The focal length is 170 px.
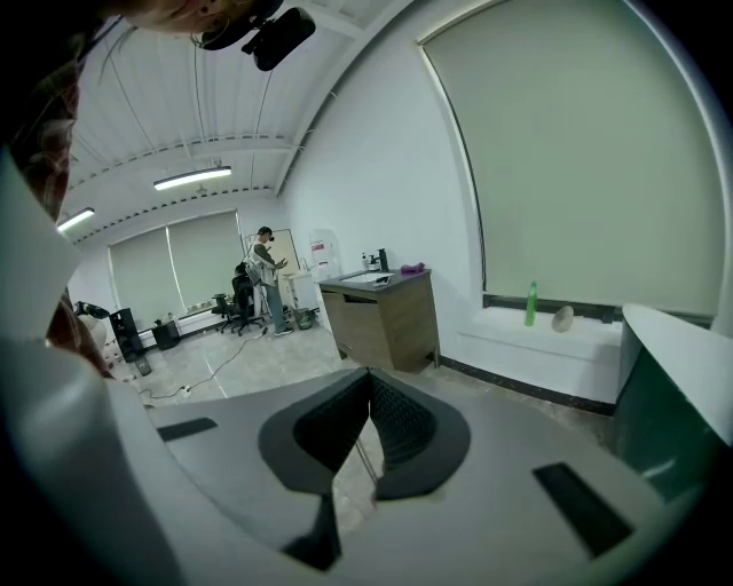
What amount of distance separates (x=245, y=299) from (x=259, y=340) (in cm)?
86.5

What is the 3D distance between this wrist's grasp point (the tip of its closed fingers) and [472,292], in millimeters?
1078

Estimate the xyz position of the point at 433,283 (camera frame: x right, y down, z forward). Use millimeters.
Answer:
(456, -23, 1155)

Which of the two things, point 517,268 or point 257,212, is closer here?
point 517,268

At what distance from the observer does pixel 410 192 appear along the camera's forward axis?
1.089 metres

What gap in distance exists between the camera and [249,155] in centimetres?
224.5

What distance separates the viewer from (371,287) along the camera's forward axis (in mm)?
931

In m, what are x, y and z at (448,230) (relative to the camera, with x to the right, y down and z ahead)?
(0.486, -0.337, 0.963)

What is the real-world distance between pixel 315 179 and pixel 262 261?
1.395 m

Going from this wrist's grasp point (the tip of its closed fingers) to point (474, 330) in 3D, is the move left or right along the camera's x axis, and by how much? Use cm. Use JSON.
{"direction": "right", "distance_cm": 68.7}

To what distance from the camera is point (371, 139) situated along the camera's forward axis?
118.5cm

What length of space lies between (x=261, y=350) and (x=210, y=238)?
3.338 metres

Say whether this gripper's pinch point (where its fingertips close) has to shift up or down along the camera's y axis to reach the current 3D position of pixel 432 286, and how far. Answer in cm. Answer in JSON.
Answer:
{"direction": "up", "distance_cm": 5.3}

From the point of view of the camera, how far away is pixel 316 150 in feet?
6.256

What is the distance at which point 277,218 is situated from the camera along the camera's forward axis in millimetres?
3988

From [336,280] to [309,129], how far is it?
7.502 feet

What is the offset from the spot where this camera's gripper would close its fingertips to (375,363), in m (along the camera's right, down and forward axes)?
(0.057, 0.449, 0.972)

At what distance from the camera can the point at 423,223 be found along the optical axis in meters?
1.089

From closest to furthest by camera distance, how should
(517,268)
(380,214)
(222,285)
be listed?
1. (517,268)
2. (380,214)
3. (222,285)

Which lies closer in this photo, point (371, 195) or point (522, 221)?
point (522, 221)

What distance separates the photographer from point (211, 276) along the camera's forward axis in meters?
3.348

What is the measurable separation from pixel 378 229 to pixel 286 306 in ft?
9.052

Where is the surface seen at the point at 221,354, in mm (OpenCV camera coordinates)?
(-2155, 1002, 2027)

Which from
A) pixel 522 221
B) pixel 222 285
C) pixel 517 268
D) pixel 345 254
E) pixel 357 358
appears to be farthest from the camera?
pixel 222 285

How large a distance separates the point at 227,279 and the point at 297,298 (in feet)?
8.096

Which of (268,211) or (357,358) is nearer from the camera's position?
(357,358)

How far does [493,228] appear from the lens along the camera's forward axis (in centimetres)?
89.6
